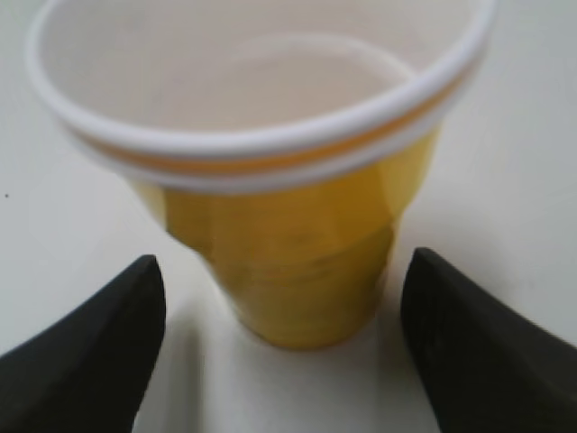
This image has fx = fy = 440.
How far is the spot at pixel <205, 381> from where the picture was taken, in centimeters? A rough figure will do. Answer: 13 centimeters.
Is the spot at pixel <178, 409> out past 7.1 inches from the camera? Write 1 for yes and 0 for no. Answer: 0
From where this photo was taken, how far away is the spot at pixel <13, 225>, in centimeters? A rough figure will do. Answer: 17 centimeters.
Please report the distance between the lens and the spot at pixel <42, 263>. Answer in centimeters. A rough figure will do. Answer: 16 centimeters.
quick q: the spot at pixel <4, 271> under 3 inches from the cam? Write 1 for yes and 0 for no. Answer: 0
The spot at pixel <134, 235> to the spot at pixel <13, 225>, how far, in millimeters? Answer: 50 millimeters.
